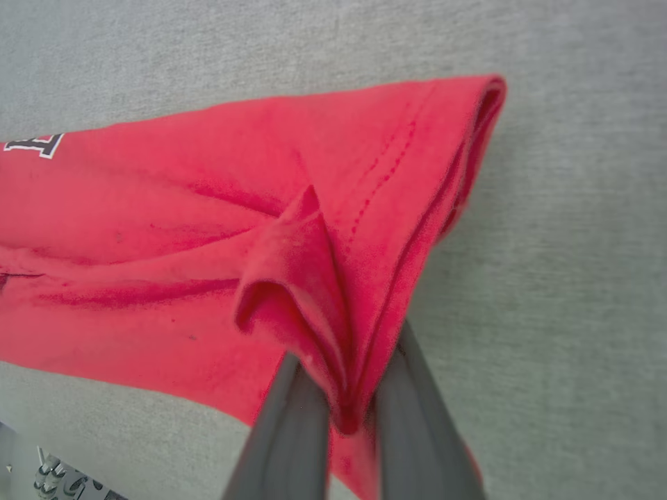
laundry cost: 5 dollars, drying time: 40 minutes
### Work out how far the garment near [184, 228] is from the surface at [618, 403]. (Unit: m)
0.177

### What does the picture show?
A gripper pinches the edge of a red piece of clothing lying on a grey surface.

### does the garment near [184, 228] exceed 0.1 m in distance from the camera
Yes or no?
yes

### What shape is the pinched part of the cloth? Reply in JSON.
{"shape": "pointed fold"}

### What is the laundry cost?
The laundry cost is 5 dollars.

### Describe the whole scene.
A red garment with stitching near its hem lies across a plain grey surface, with part of a dark, white-edged print at the left. Two blurry grey gripper fingers come up from the bottom and pinch the fabric into a fold. Some shiny metallic-looking detail shows in the bottom left corner.

